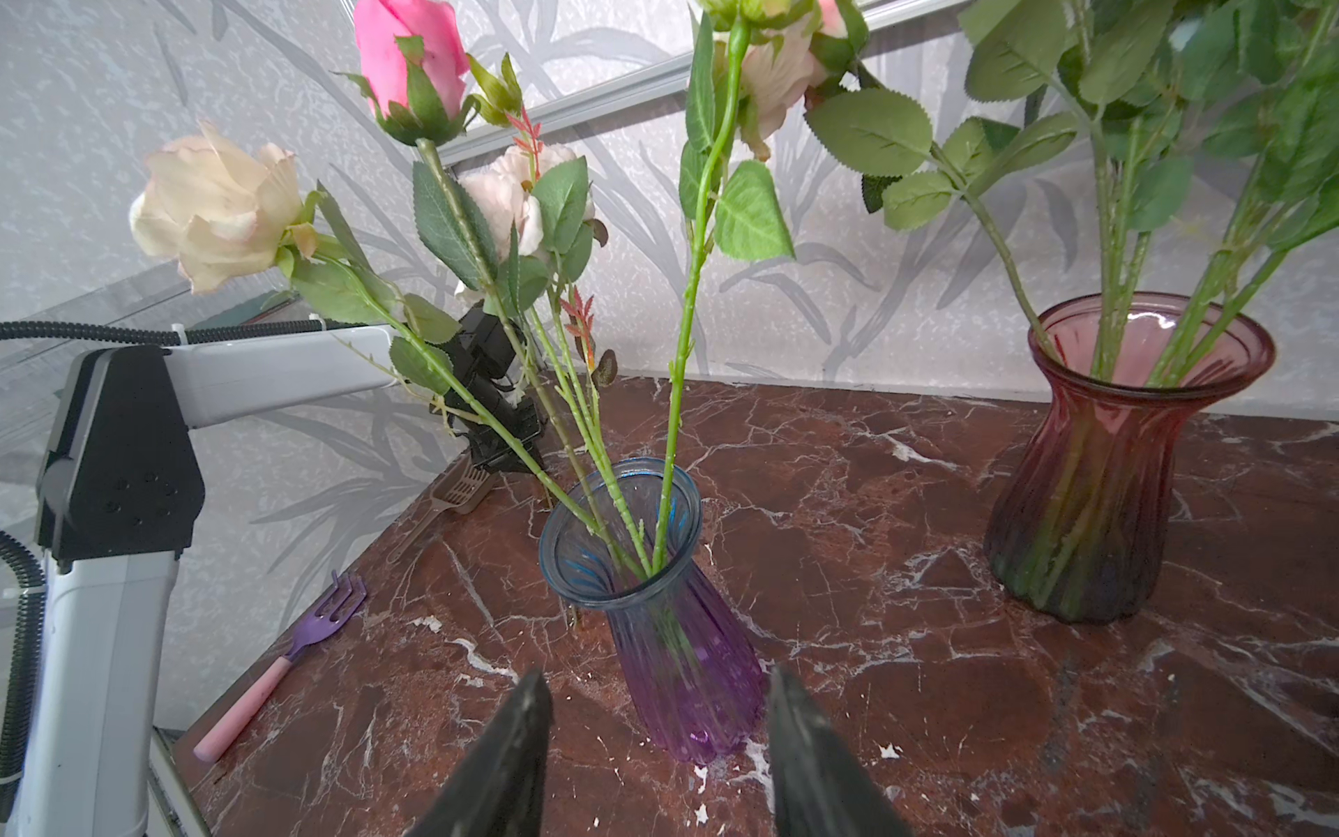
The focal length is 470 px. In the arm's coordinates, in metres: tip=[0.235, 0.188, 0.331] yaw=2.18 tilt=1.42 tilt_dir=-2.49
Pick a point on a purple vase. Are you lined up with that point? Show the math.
Purple vase: at (681, 674)
Going straight down, the gripper lands: below the picture
Offset right in the picture ≈ -0.043 m
Offset up in the picture ≈ 0.114 m
Picture right, in the arm's axes = (cos(yaw), sin(yaw)) = (cos(2.18), sin(2.18)) = (-0.572, 0.820)
Picture up, in the arm's axes = (-sin(yaw), cos(yaw)) = (-0.820, -0.572)
Move = offset right · picture right + offset up · picture up = -0.043 · (-0.572, 0.820) + 0.114 · (-0.820, -0.572) = (-0.069, -0.100) m
New position = tip + move = (0.235, 0.188) + (-0.069, -0.100) = (0.166, 0.088) m
Length of the move = √((-0.069)² + (-0.100)²) = 0.121 m
Lined up (within 0.02 m)? 0.121 ≥ 0.02, so no
